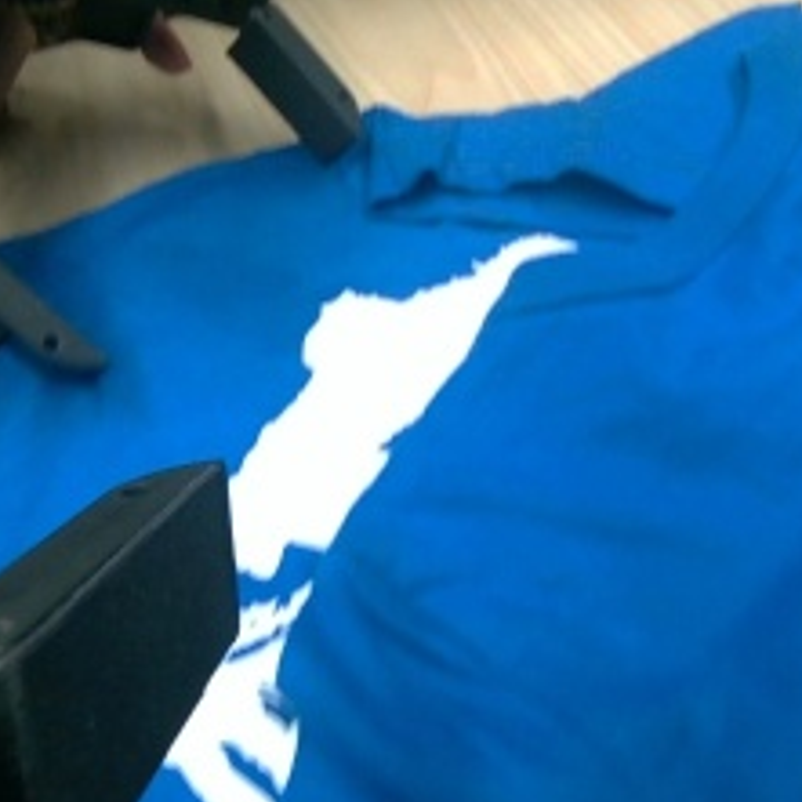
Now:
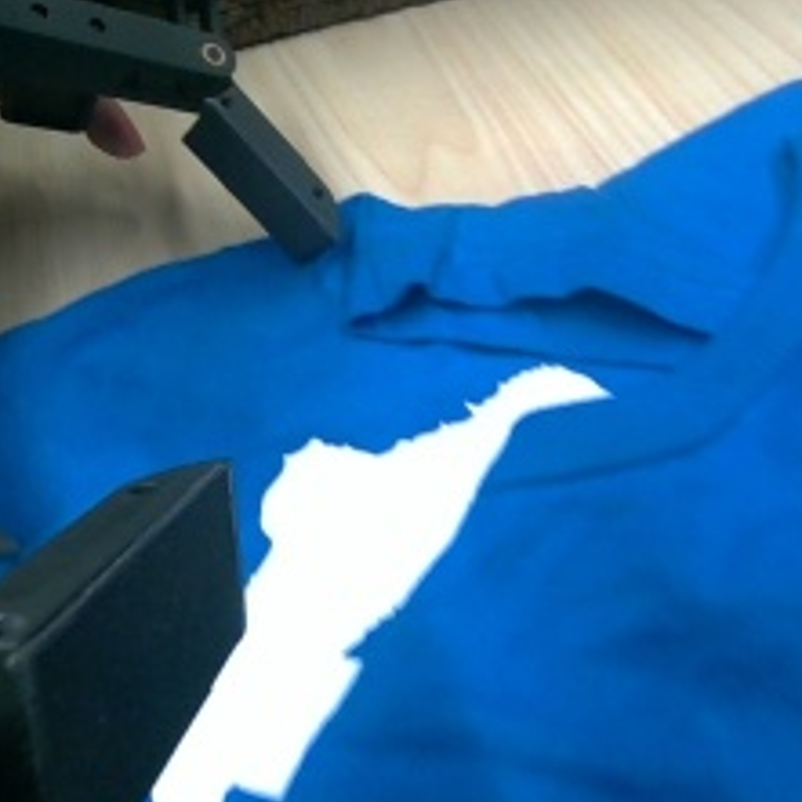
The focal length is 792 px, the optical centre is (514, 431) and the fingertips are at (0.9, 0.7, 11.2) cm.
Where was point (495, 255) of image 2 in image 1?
[493, 151]
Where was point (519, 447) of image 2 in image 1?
[517, 289]
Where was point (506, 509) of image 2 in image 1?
[506, 335]
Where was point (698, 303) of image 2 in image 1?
[665, 183]
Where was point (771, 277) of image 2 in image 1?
[725, 164]
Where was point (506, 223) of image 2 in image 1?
[501, 126]
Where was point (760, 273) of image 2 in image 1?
[716, 162]
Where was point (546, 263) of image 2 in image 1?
[537, 153]
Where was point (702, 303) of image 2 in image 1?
[668, 183]
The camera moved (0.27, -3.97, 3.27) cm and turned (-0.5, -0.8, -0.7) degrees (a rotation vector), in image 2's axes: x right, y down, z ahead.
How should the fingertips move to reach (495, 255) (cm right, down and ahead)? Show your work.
Match in image 1: (493, 151)
Lens distortion: small
With the camera's turn undone = (493, 151) rotated by (0.5, 0.8, 0.7) degrees = (507, 143)
Shift in y = 143 - 255 = -112 px
Pixels from centre = 143 - 431 = -288 px
Depth = (focal length * move down - pixels from centre * move ahead) / shift = (792 * (-3.97) - (-288) * 3.27) / (-112) = (-3144.24 - (-941.76)) / (-112) = -2202.48 / (-112) = 19.7 cm
Right of the camera = (x - centre x) * depth / focal length = (495 - 514) * 19.7 / 792 = -0.5 cm
Down from the camera = (y - centre y) * depth / focal length = (255 - 431) * 19.7 / 792 = -4.4 cm
From the fingertips = (right, down, depth) - fingertips = (-0.5, -4.4, 19.7) - (0.9, 0.7, 11.2) = (-1.4, -5.1, 8.5) cm
Between the fingers? no
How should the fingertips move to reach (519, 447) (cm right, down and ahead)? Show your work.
Match in image 1: (517, 289)
Lens distortion: small
With the camera's turn undone = (517, 289) rotated by (0.5, 0.8, 0.7) degrees = (530, 282)
Shift in y = 282 - 447 = -165 px
Pixels from centre = 282 - 431 = -149 px
Depth = (focal length * move down - pixels from centre * move ahead) / shift = (792 * (-3.97) - (-149) * 3.27) / (-165) = (-3144.24 - (-487.23)) / (-165) = -2657.01 / (-165) = 16.1 cm
Right of the camera = (x - centre x) * depth / focal length = (519 - 514) * 16.1 / 792 = 0.1 cm
Down from the camera = (y - centre y) * depth / focal length = (447 - 431) * 16.1 / 792 = 0.3 cm
From the fingertips = (right, down, depth) - fingertips = (0.1, 0.3, 16.1) - (0.9, 0.7, 11.2) = (-0.8, -0.4, 4.9) cm
Between the fingers? no
